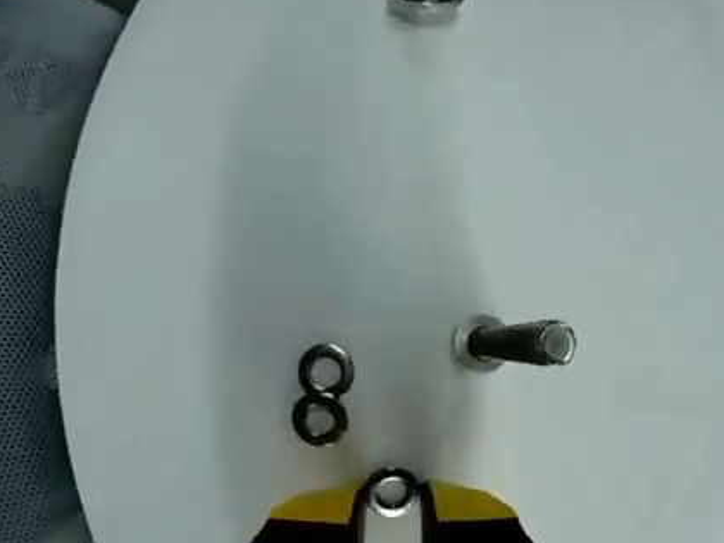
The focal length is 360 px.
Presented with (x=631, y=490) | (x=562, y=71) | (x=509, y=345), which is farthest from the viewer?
(x=562, y=71)

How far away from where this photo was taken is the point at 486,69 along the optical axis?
5.60 inches

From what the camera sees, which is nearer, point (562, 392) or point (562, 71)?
point (562, 392)

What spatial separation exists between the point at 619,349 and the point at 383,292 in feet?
0.316

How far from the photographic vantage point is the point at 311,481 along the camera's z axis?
11.3 cm

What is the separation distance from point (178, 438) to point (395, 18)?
21.3cm

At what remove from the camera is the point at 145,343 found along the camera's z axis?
0.415ft

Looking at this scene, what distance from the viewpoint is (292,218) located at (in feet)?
0.433

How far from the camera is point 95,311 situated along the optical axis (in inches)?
5.16

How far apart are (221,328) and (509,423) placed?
0.109 meters

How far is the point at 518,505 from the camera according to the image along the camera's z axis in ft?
0.347

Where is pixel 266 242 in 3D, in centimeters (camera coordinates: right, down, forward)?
(-3.5, -1.1, 13.1)

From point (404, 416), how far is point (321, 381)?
3.1cm

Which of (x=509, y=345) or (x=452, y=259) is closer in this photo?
(x=509, y=345)

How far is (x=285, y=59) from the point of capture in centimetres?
14.9

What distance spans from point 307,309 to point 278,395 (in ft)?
0.105

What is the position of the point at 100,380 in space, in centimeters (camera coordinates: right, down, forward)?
(-11.6, 4.3, 12.5)

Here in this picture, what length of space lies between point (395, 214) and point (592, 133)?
101 mm

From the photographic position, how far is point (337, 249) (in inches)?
5.06

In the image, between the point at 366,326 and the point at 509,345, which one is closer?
the point at 509,345

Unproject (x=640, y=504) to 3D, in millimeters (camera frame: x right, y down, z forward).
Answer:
(123, 97, 100)

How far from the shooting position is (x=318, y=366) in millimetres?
121

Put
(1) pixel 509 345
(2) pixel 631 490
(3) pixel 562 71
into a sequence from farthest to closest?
(3) pixel 562 71, (2) pixel 631 490, (1) pixel 509 345
